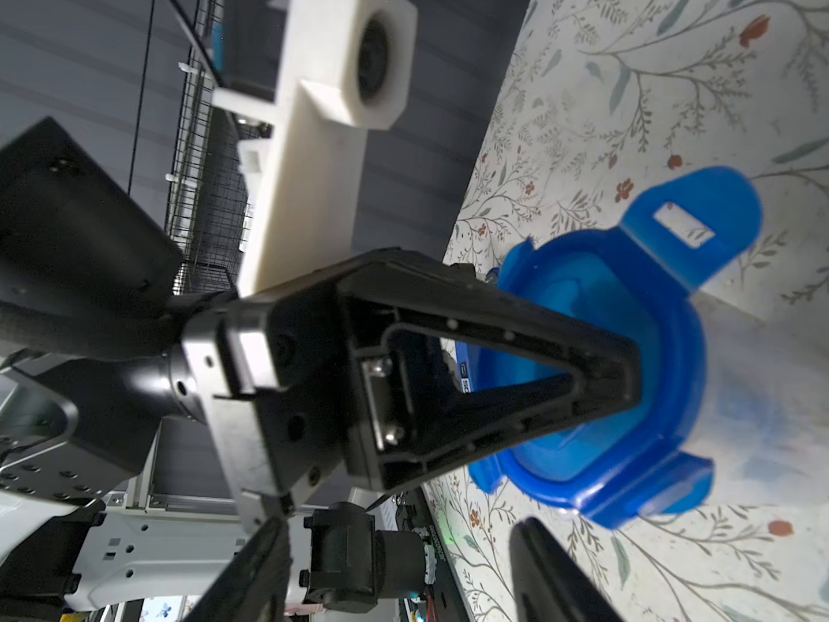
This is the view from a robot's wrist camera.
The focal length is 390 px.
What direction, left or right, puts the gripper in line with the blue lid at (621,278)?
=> Right
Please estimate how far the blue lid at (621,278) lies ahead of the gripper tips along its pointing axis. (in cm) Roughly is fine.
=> Around 4 cm
